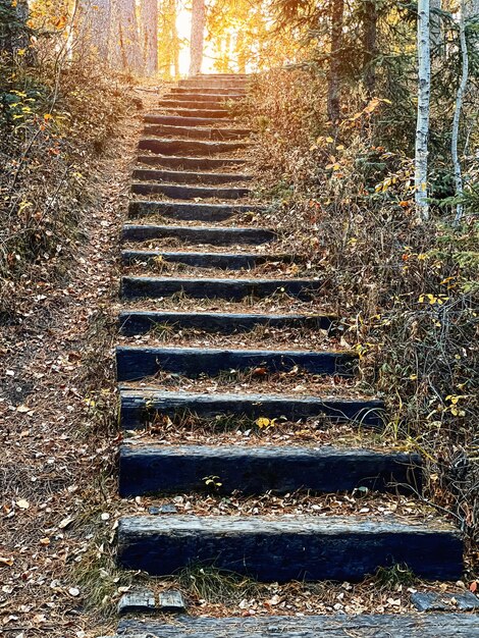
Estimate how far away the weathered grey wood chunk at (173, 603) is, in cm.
300.6
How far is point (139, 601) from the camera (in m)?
2.979
